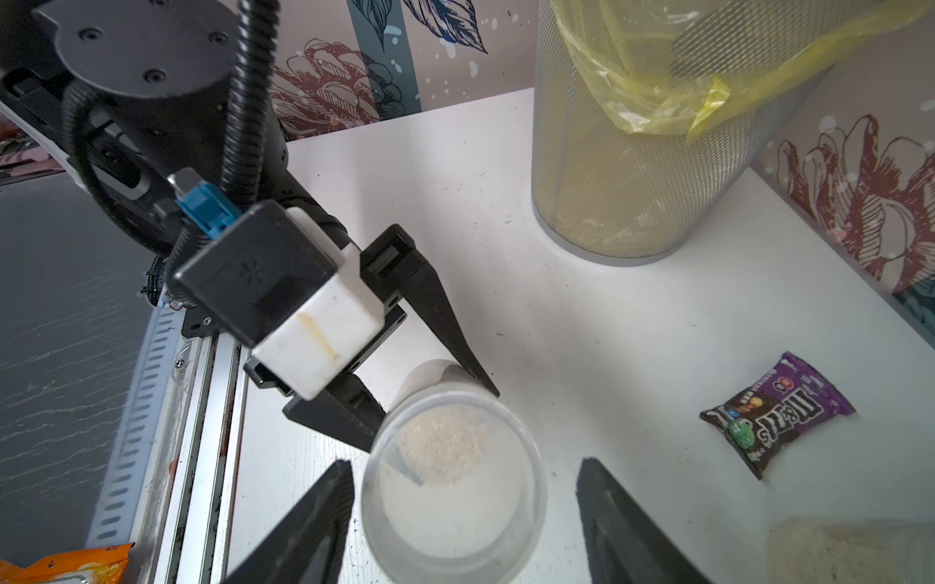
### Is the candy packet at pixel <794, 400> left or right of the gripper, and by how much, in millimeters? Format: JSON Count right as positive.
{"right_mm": 298}

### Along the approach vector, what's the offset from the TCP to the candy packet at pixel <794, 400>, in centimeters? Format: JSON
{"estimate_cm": 16.4}

